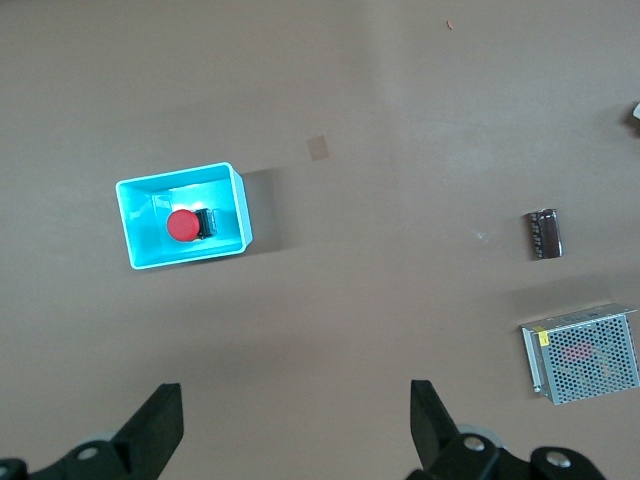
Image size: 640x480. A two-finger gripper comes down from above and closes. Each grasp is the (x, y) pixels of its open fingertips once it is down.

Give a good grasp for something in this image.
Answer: [[190, 201], [194, 248]]

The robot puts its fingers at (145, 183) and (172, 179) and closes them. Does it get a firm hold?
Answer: No

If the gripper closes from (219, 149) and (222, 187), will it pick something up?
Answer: No

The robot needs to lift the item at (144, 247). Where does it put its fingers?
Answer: [[181, 166], [185, 187]]

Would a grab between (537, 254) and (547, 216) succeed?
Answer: No

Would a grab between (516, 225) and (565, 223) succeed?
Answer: Yes

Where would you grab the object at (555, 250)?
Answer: [[523, 205], [560, 262]]

